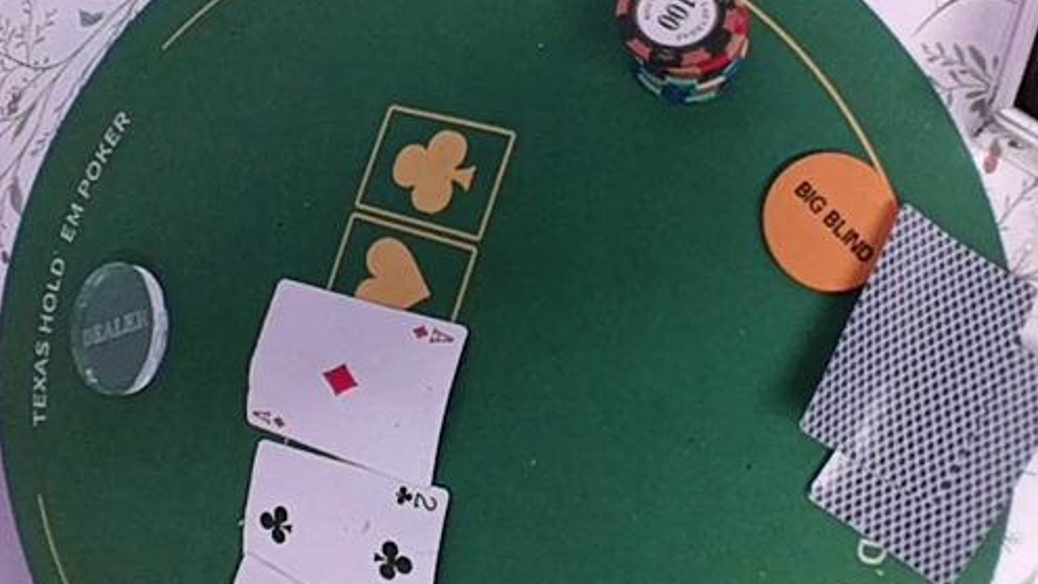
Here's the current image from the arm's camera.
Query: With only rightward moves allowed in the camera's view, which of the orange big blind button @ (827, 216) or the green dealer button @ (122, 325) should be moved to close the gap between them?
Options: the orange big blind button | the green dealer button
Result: the green dealer button
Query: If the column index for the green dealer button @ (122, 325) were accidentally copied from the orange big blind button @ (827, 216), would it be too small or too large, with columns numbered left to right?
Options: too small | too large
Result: too large
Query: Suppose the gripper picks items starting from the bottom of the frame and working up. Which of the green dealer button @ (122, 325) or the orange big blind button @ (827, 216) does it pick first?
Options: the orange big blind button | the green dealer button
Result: the green dealer button
